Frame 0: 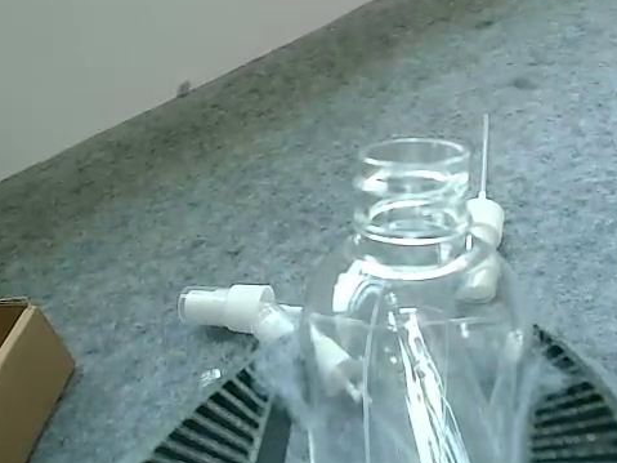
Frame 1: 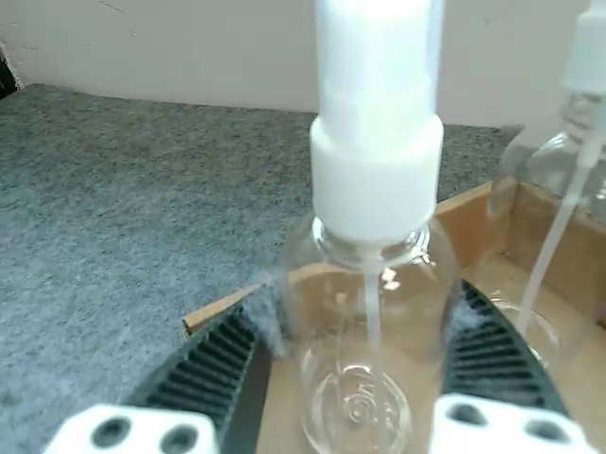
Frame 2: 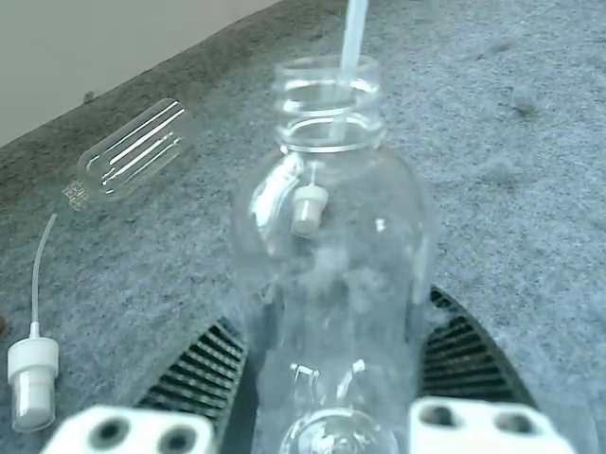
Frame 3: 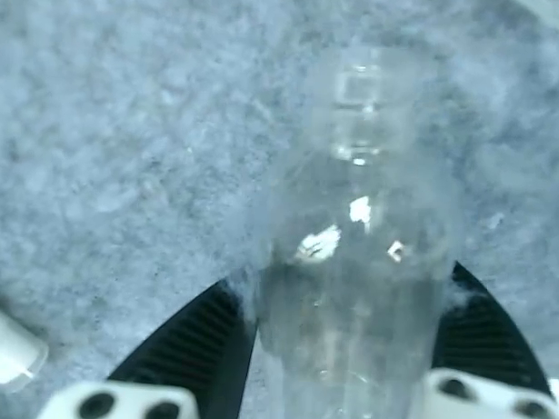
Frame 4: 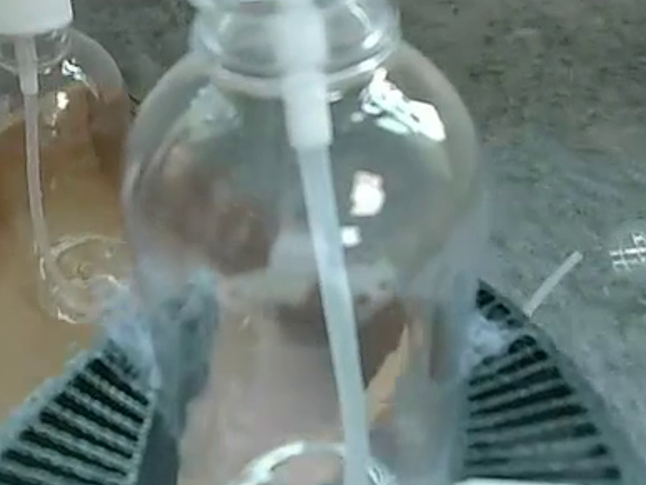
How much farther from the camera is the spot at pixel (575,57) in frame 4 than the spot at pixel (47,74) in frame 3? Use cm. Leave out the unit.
27.8

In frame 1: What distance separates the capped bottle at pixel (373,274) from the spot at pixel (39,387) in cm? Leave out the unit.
16.5

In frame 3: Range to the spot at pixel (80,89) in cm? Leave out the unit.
8.9

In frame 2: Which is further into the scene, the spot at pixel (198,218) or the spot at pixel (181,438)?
spot at pixel (198,218)

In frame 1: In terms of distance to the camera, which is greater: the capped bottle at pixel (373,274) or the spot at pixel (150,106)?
spot at pixel (150,106)

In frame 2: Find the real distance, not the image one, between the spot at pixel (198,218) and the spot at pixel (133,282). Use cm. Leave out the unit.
6.1

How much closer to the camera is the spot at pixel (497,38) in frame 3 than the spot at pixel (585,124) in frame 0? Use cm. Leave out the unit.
25.9

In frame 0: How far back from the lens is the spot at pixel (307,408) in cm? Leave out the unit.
11.6

